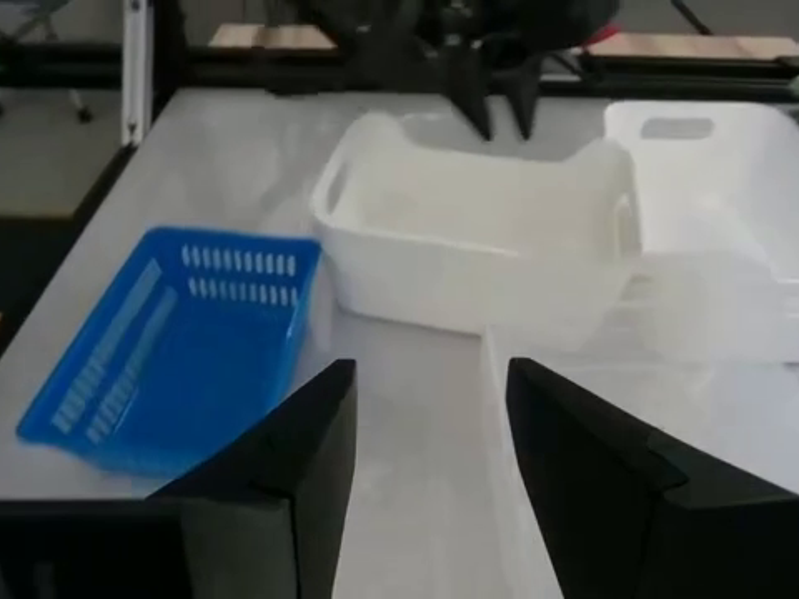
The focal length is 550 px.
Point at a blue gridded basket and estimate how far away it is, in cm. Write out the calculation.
Position in the image: (170, 376)
Endpoints: (112, 468), (265, 238)
Size in the image = √((265 - 112)² + (468 - 238)²) = 276 px
Actual size ≈ 15.6 cm
Depth = focal length × actual size / size in the image = 550 × 15.6 / 276 = 31.1 cm
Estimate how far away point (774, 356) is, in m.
0.336
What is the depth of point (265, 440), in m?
0.072
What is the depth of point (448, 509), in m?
0.282
